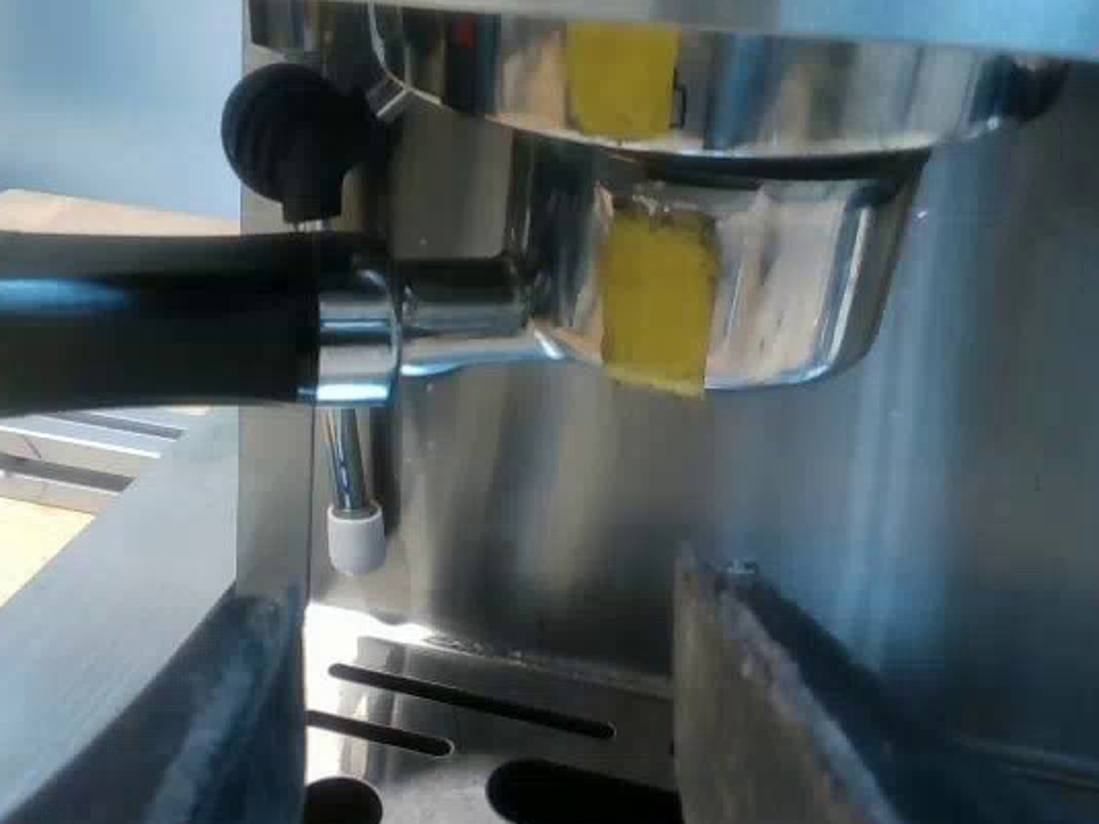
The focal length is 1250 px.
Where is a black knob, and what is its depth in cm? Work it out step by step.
Pixel: (288, 130)
Opposite edges: (246, 74), (341, 184)
Size in pixels = sqrt((341 - 246)^2 + (184 - 74)^2) = 145 px
True size ≈ 2.8 cm
Depth = focal length * true size / size in pixels = 1250 * 2.8 / 145 = 24.1 cm
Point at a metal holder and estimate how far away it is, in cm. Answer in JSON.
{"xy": [761, 313], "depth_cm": 17.3}
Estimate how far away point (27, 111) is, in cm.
72.5
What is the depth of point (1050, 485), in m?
0.25
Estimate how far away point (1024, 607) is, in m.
0.26
